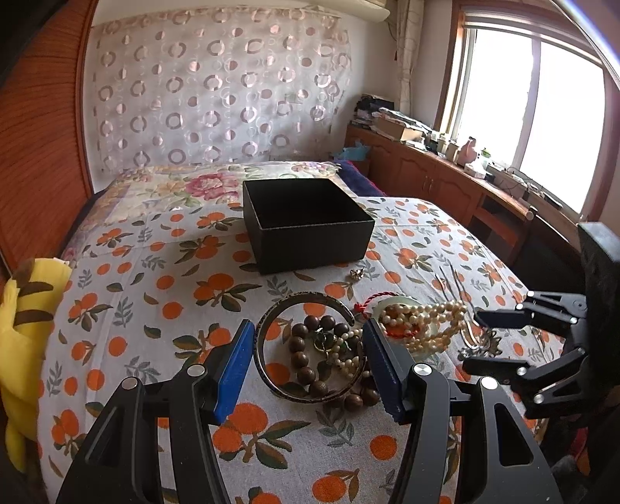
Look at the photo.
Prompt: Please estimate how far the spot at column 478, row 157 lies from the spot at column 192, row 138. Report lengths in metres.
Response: 2.227 metres

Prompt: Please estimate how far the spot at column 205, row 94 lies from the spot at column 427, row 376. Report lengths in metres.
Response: 2.140 metres

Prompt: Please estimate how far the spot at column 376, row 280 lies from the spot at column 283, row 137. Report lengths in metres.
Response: 2.059 metres

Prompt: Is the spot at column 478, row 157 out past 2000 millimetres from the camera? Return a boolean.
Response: False

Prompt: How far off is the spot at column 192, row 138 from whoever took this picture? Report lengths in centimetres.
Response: 163.0 centimetres

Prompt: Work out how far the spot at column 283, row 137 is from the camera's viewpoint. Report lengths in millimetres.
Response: 1936 millimetres

